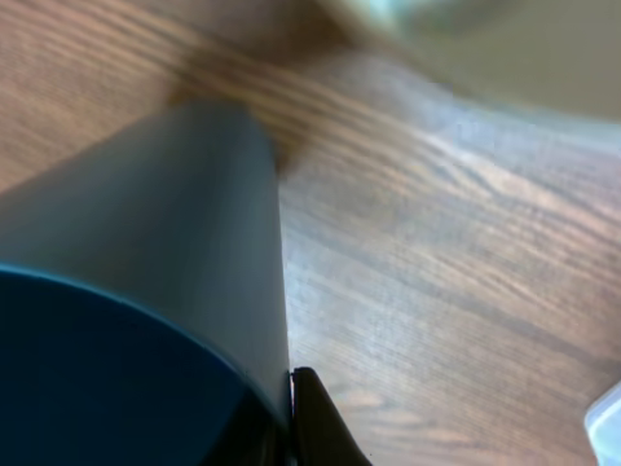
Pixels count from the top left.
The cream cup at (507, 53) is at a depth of 7 inches.
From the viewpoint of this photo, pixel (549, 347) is 9 inches away.
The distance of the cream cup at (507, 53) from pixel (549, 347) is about 6 inches.
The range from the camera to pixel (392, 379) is 10 inches.
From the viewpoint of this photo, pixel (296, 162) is 9 inches away.
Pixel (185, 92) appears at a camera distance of 8 inches.
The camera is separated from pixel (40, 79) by 9 inches.
